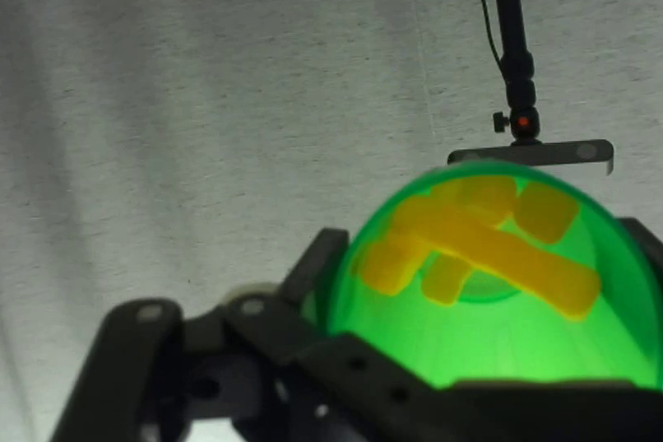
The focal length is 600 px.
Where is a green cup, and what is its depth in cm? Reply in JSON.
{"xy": [482, 347], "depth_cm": 18.0}
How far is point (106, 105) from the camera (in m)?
1.359
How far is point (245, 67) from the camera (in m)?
1.260
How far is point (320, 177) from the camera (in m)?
1.281
